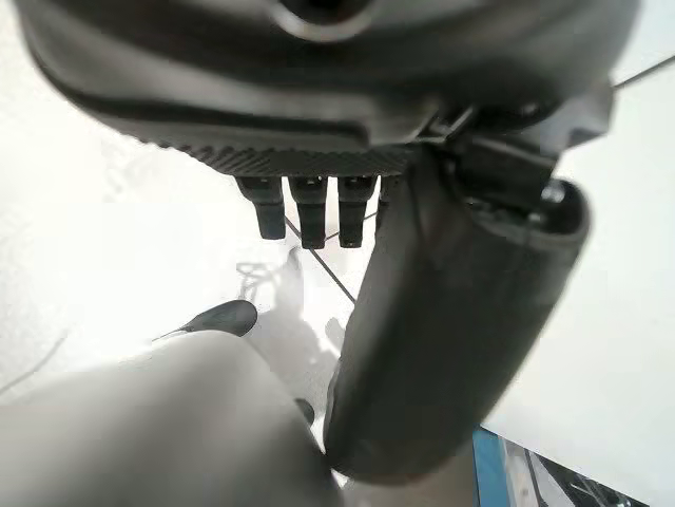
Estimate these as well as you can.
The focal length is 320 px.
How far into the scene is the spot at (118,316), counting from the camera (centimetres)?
55.9 centimetres.
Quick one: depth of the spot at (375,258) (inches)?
2.8 inches.
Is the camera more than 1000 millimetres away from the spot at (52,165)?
No.
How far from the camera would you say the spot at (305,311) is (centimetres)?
63.5 centimetres.
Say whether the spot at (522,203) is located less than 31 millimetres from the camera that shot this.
No.
